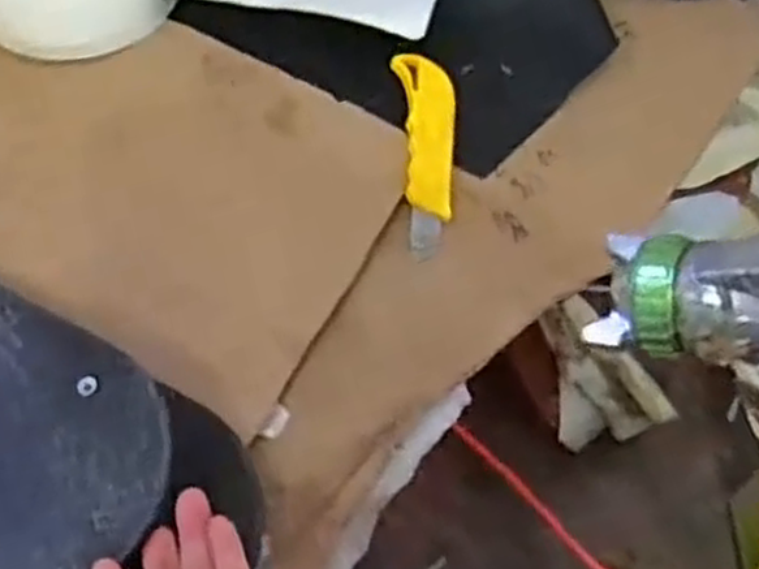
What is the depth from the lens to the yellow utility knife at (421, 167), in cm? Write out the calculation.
Opposite edges: (404, 52), (427, 255)
True size across the line of sight ≈ 14.6 cm
Size in pixels = sqrt((427 - 404)^2 + (255 - 52)^2) = 204 px
Focal length ≈ 980 px
Depth = focal length * true size / size in pixels = 980 * 14.6 / 204 = 70.1 cm
